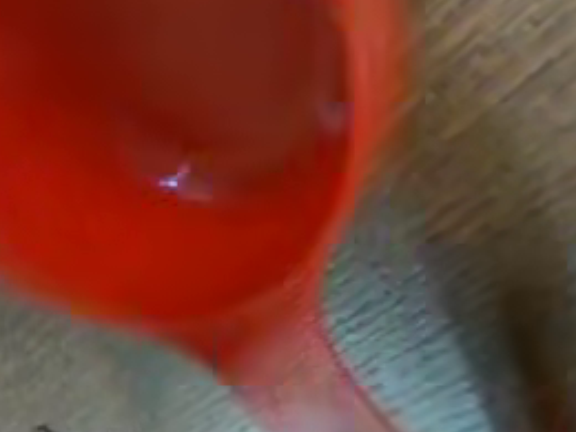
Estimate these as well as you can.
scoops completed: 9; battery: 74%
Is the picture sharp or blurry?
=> Blurry
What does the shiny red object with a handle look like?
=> A plastic scoop or measuring spoon
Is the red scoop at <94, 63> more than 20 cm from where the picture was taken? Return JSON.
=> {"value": false}
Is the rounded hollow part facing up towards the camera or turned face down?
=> Facing up
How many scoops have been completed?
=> 9 scoops have been completed.
